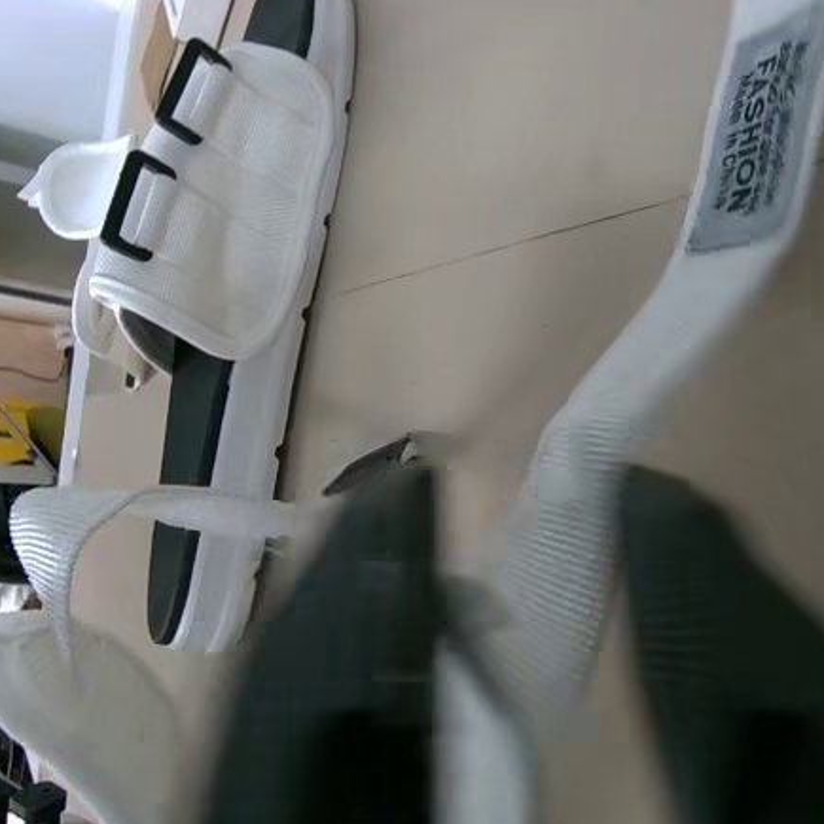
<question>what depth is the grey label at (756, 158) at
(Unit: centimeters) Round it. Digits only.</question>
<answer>12</answer>
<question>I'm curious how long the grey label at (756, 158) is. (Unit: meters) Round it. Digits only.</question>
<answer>0.04</answer>
